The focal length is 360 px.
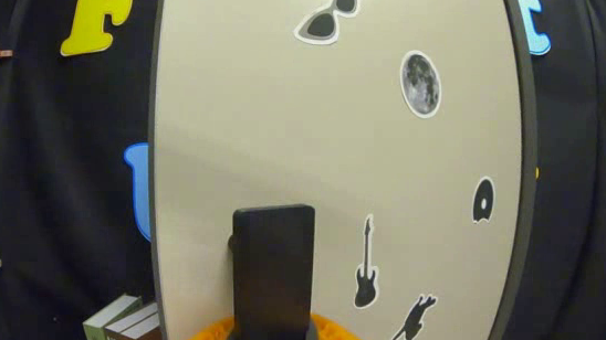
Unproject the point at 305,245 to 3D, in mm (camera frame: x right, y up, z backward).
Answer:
(1, -35, -141)

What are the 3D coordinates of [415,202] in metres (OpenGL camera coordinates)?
(0.070, -0.023, -0.213)

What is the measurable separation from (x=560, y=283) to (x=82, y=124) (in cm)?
138.2

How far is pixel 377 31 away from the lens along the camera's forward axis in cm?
19.0

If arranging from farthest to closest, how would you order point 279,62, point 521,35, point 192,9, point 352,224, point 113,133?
point 113,133, point 521,35, point 352,224, point 279,62, point 192,9

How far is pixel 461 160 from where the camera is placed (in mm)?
239

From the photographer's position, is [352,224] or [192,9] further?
[352,224]

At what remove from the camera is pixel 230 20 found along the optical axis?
14.0cm

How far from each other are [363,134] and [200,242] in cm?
10.4

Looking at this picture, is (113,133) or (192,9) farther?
(113,133)

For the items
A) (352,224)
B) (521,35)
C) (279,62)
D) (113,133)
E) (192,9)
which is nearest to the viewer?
(192,9)

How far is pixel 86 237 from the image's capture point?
0.75 metres

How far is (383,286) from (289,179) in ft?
0.34

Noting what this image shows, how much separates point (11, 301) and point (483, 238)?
1.20 metres

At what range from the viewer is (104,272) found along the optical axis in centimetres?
76.1

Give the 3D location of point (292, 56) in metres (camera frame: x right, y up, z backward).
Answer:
(-0.004, 0.061, -0.161)

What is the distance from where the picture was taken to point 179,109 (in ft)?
0.42

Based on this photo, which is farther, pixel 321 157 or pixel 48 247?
pixel 48 247

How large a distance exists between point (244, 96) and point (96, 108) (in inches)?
29.77

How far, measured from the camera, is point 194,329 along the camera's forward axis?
134 mm

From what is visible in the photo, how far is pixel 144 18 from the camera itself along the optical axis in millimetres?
713

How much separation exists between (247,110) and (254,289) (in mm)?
84

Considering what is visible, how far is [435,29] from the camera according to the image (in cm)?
22.0
